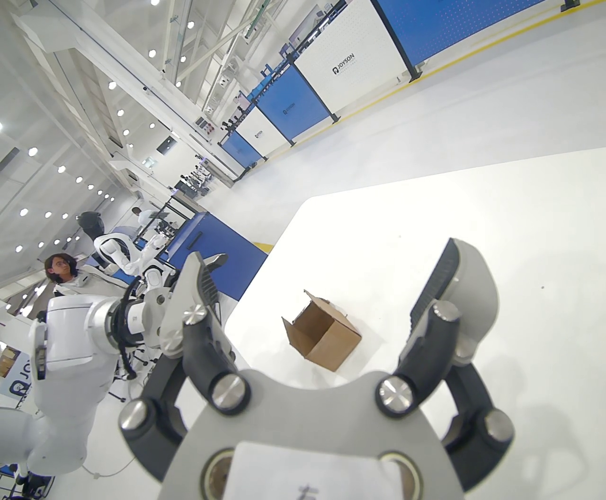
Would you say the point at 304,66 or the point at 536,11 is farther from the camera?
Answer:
point at 304,66
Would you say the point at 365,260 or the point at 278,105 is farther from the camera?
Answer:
point at 278,105
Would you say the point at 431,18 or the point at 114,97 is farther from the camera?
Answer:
point at 114,97
